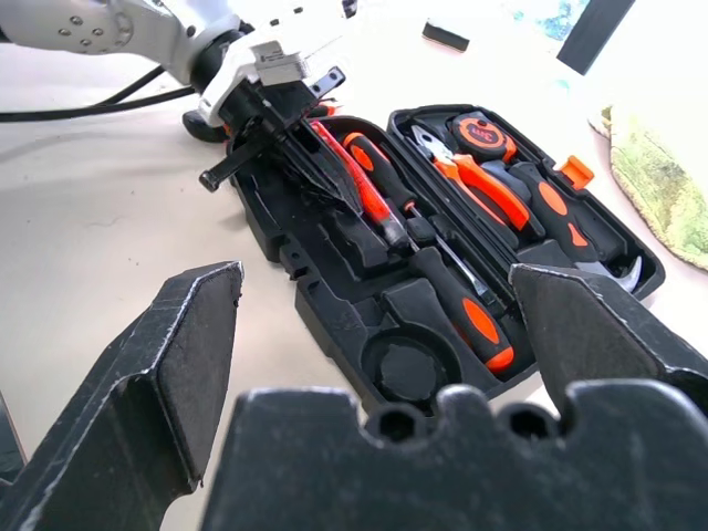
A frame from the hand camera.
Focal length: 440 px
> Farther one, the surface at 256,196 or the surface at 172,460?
The surface at 256,196, I'd say.
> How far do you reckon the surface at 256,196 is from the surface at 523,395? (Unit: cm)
About 20.9 centimeters.
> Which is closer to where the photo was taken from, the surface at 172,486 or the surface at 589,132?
It looks like the surface at 172,486 is nearer.
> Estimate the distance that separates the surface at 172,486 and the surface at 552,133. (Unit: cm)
Around 55.1 centimeters, point to point.
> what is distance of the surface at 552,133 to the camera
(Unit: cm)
The camera is 50.9 centimeters from the surface at 552,133.
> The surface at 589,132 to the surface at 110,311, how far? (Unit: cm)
Somewhere around 55.0 centimeters.
